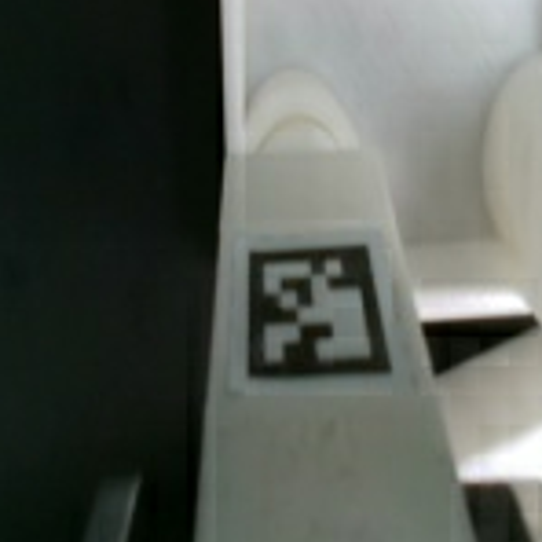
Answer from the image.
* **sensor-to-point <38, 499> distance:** 7 inches
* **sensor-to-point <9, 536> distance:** 7 inches
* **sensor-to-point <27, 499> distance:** 7 inches
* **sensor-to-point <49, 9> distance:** 6 inches
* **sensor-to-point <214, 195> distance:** 6 inches
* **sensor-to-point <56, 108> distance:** 6 inches
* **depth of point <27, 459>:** 7 inches
